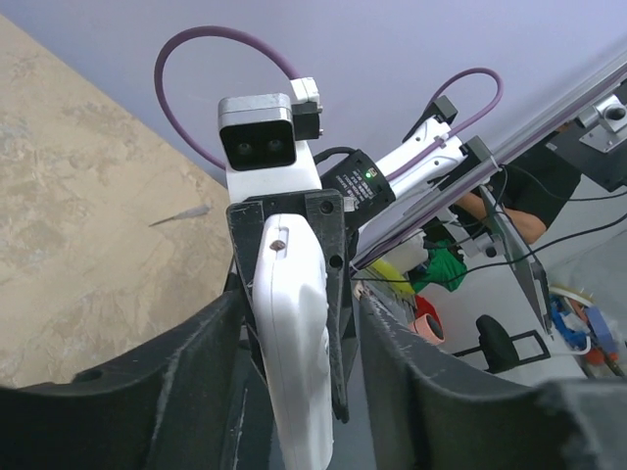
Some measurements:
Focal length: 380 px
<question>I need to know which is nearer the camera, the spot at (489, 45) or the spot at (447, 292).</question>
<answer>spot at (489, 45)</answer>
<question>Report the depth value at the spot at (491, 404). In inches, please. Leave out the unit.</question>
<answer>1.6</answer>
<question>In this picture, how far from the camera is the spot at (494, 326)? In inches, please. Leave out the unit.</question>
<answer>82.4</answer>
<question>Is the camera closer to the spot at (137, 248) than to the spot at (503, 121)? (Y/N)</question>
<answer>Y</answer>
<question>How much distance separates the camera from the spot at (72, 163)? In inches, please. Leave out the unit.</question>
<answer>20.5</answer>
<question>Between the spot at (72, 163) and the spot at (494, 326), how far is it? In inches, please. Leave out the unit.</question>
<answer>83.7</answer>
